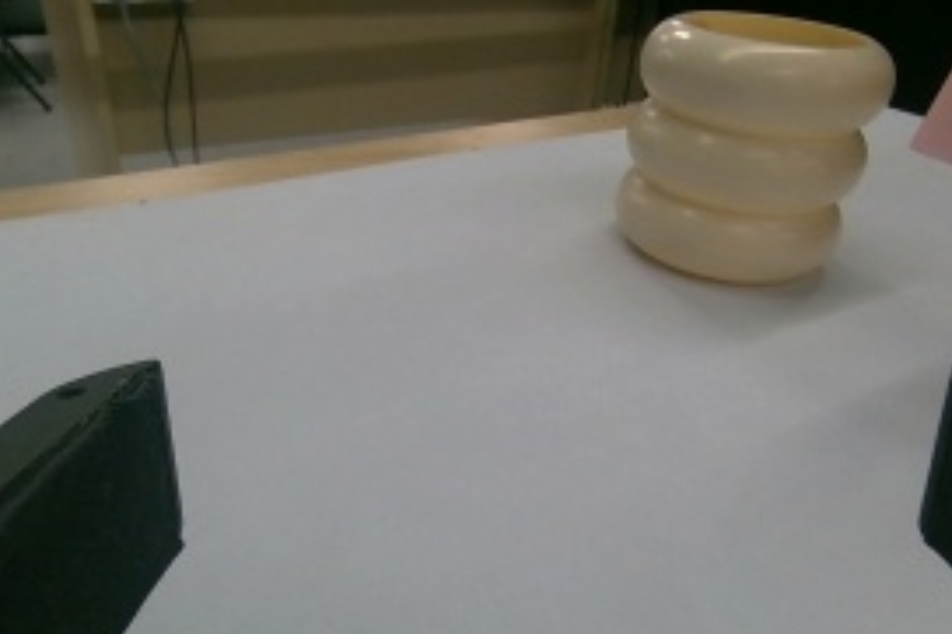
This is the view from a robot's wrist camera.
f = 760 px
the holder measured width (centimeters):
9.8
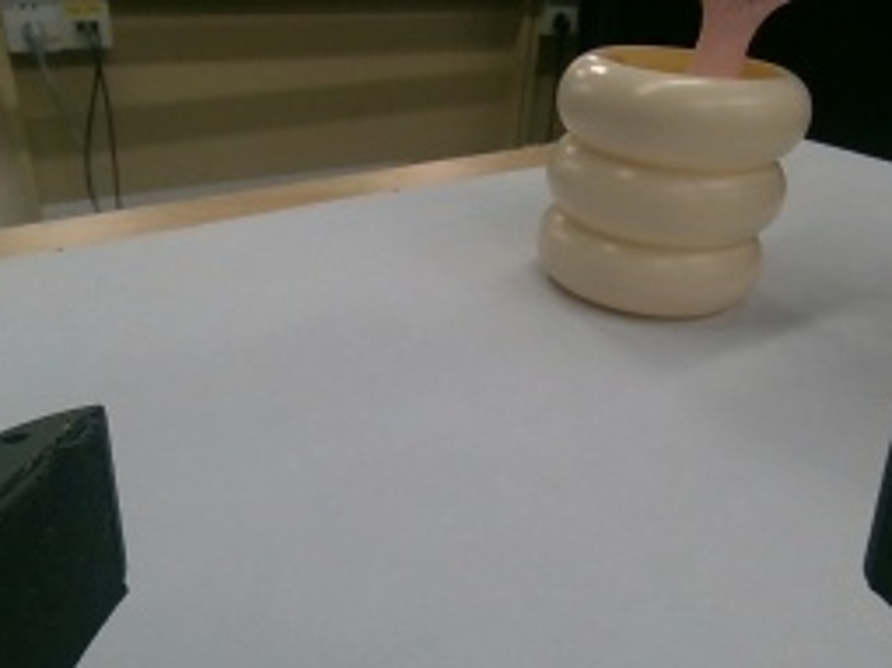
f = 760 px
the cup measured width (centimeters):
9.9
